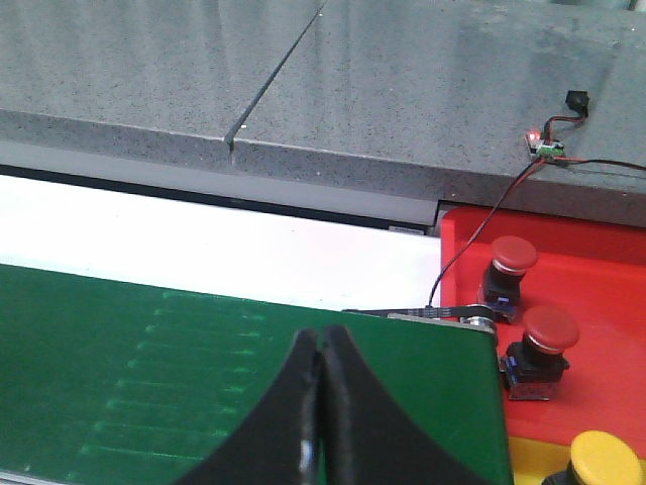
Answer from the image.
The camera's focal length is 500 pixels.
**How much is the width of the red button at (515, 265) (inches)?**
Close to 1.4 inches.

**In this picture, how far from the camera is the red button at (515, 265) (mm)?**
Approximately 405 millimeters.

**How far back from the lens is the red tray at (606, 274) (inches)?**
About 19.8 inches.

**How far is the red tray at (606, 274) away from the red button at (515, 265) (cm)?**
Looks like 16.3 centimeters.

